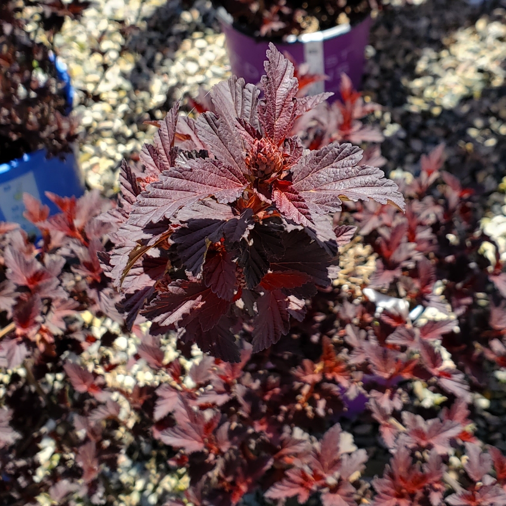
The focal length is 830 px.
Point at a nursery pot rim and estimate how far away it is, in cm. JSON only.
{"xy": [292, 37], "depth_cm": 129.8}
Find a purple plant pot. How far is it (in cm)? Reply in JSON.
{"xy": [302, 51], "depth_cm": 131.0}
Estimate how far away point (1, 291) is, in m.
0.882
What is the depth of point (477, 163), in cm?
135.3
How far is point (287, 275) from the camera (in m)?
0.752
